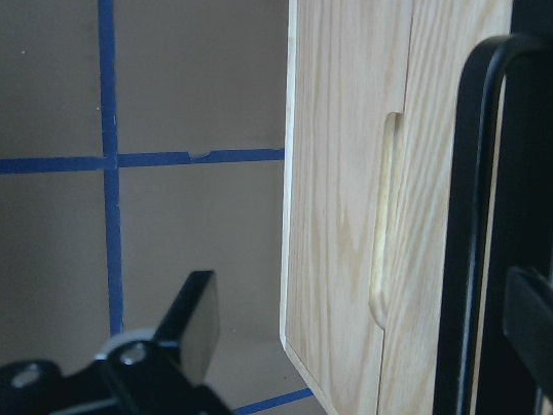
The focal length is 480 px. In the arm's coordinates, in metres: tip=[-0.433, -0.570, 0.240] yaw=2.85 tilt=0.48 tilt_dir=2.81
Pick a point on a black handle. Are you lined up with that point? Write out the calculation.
Black handle: pixel (538, 60)
Spot straight below the gripper: (204, 157)
Offset right in the picture: about 0.065 m
Offset up in the picture: about 0.071 m
Picture right, in the arm's axes = (cos(yaw), sin(yaw)) = (cos(2.85), sin(2.85)) = (-0.958, 0.287)
Picture up, in the arm's axes = (-sin(yaw), cos(yaw)) = (-0.287, -0.958)
Move = offset right * picture right + offset up * picture up = 0.065 * (-0.958, 0.287) + 0.071 * (-0.287, -0.958) = (-0.083, -0.049) m
Goal = tip + move = (-0.433, -0.570) + (-0.083, -0.049) = (-0.516, -0.619) m
Distance to move = sqrt((-0.083)^2 + (-0.049)^2) = 0.096 m
Lined up (within 0.02 m)? 0.096 >= 0.02, so no
